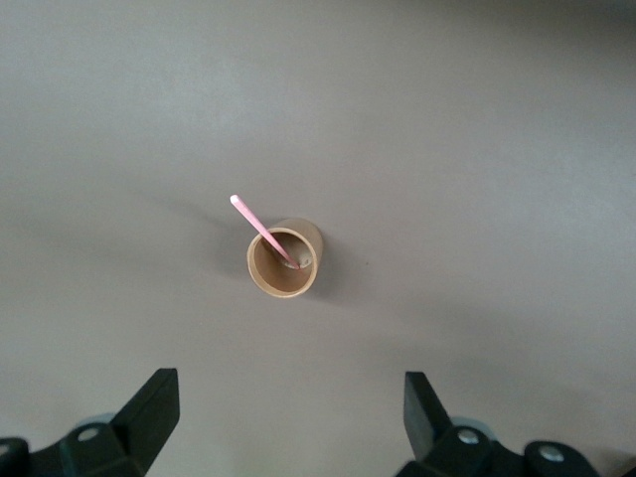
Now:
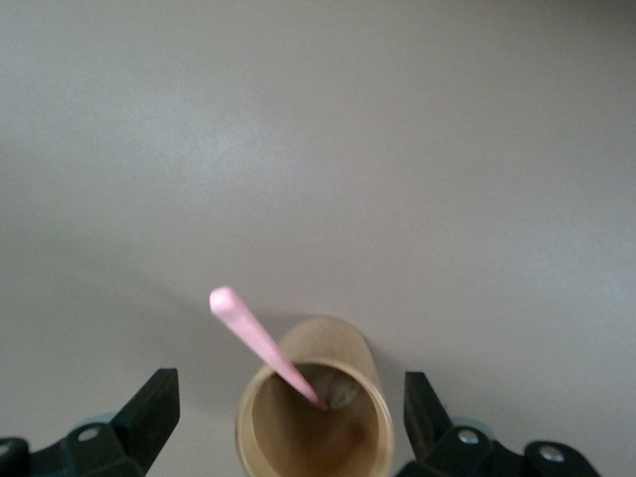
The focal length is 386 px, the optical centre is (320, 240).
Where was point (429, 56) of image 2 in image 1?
[344, 52]
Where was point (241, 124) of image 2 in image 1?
[234, 107]
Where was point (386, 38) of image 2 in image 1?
[316, 43]
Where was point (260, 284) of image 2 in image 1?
[256, 203]
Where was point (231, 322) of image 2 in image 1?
[239, 209]
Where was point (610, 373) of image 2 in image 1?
[458, 236]
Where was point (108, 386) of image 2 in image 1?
[177, 268]
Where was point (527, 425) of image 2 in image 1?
[413, 269]
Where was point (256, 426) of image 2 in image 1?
[258, 265]
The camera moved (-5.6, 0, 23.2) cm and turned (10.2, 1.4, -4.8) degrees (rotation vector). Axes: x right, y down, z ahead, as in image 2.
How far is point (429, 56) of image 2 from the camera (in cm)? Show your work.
Same point in image 1: (344, 52)
Lens distortion: small
Corrected for the turn = (344, 52) rotated by (-10.2, -1.4, 4.8) degrees = (345, 133)
Shift in x = 345 - 429 = -84 px
Pixels from centre = 345 - 320 = 25 px
Depth = (focal length * move right - pixels from centre * move ahead) / shift = (386 * (-5.6) - 25 * 23.2) / (-84) = (-2161.6 - 580) / (-84) = -2741.6 / (-84) = 32.6 cm
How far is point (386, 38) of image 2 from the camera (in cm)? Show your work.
Same point in image 1: (316, 43)
Lens distortion: small
Corrected for the turn = (316, 43) rotated by (-10.2, -1.4, 4.8) degrees = (320, 123)
Shift in y = 123 - 38 = 85 px
Pixels from centre = 123 - 240 = -117 px
Depth = (focal length * move down - pixels from centre * move ahead) / shift = (386 * 0 - (-117) * 23.2) / 85 = (0 - (-2714.4)) / 85 = 2714.4 / 85 = 31.9 cm
